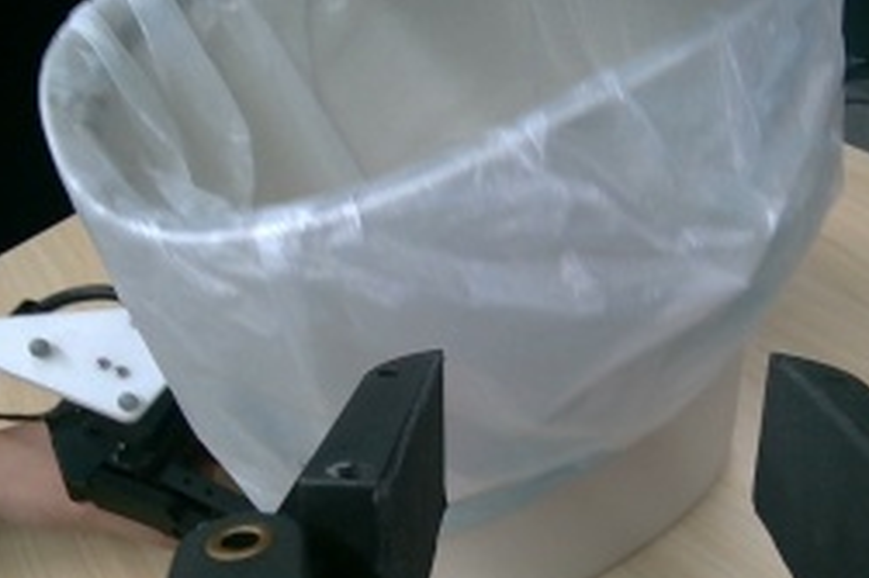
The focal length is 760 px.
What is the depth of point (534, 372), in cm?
16.8
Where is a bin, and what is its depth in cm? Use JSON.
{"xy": [489, 199], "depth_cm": 15.3}
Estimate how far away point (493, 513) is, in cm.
24.3
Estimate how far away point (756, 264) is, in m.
0.171
